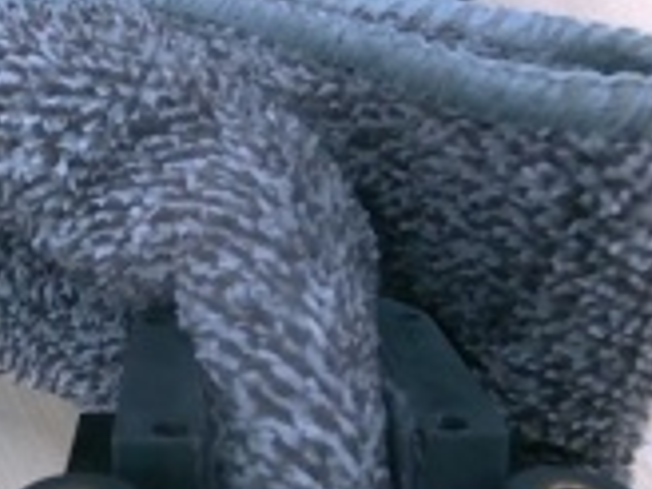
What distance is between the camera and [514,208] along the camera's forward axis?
3.52 inches

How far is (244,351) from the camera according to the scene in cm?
8.1

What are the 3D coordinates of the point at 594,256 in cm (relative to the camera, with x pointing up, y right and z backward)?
(-0.1, 2.5, -8.8)

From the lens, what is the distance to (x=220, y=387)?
0.262 ft

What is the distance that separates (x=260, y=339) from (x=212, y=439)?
0.011 meters

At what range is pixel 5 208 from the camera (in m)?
0.091

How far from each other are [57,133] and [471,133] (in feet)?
0.136

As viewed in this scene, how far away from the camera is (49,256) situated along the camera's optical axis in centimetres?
9.4

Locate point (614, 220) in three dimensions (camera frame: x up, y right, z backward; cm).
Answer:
(0.2, 2.7, -8.7)

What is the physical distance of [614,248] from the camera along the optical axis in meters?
0.087

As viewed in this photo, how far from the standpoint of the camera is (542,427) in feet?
0.314

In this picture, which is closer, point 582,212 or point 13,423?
point 582,212

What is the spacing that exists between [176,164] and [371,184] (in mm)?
21

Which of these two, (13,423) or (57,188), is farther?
(13,423)

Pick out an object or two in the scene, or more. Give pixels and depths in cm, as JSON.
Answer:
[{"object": "folded grey terry cloth", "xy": [232, 141], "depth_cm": 9.0}]

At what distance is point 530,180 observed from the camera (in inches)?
3.44

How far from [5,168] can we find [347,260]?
0.037 metres
